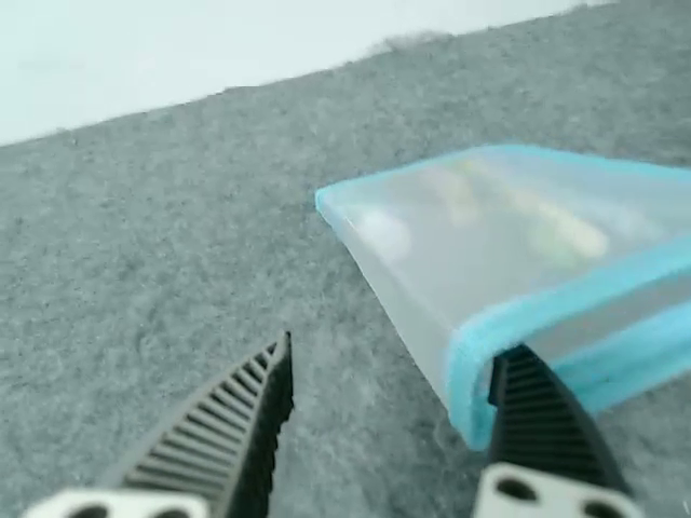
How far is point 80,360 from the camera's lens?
0.279m

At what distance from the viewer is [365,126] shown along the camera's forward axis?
14.70 inches

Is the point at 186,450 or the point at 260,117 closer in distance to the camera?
the point at 186,450

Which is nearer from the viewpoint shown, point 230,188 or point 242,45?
point 230,188

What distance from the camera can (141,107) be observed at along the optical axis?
455mm

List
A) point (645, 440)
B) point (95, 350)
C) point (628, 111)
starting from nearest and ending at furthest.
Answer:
point (645, 440), point (95, 350), point (628, 111)

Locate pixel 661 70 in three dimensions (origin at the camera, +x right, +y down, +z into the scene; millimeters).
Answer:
(228, -136, 349)

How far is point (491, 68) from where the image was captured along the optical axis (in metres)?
0.395

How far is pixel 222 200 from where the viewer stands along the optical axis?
0.346m

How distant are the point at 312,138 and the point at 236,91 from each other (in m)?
0.117

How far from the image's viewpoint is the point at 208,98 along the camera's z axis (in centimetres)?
44.2

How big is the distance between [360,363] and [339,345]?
0.050ft

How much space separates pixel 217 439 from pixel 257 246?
0.226m

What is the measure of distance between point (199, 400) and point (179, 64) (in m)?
0.409

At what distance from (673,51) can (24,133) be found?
55.1cm

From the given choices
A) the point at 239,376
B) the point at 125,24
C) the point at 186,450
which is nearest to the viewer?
the point at 186,450

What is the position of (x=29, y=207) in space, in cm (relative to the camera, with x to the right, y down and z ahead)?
(-24.7, -4.1, 38.4)

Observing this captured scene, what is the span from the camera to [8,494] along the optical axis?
236mm

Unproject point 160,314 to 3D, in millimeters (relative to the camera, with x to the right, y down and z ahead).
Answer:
(-108, 32, 289)

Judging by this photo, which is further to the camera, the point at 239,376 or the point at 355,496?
the point at 355,496

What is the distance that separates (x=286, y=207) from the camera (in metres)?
0.328

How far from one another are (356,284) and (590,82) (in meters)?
0.238

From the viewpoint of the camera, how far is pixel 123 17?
15.64 inches
